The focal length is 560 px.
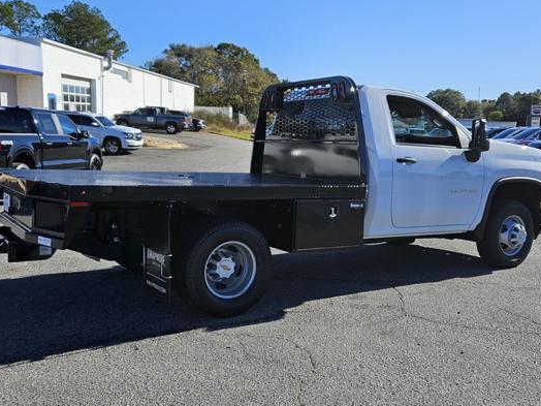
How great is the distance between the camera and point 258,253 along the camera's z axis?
4992mm

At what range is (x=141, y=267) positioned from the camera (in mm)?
5096

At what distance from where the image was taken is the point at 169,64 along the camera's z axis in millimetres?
74013

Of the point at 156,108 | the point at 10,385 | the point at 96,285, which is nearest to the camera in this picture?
the point at 10,385

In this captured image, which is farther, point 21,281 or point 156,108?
point 156,108

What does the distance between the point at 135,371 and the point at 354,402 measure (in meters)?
1.51

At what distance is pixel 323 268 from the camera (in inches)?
277

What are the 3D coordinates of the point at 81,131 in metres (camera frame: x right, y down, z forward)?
(-4.44, -1.67, 13.36)

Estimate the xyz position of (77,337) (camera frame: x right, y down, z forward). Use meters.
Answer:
(-1.52, 1.06, 4.53)

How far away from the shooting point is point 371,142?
5.75 meters

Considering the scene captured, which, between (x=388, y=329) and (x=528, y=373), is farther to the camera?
(x=388, y=329)

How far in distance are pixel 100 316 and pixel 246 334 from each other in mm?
1341

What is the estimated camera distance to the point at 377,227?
582 centimetres

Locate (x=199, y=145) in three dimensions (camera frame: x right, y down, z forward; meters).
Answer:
(-4.25, -3.48, 34.07)

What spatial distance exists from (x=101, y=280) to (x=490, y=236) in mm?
4596

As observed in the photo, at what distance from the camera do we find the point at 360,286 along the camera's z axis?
6.19m

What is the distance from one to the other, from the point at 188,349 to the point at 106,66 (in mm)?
35359

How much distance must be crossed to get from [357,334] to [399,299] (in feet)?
3.82

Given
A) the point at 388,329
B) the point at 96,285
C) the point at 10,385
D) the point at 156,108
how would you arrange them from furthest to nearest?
the point at 156,108 → the point at 96,285 → the point at 388,329 → the point at 10,385

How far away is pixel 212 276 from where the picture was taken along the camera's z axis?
4.93 meters

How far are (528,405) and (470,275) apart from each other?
340cm

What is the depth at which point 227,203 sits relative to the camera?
4934 mm

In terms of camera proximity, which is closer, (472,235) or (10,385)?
(10,385)
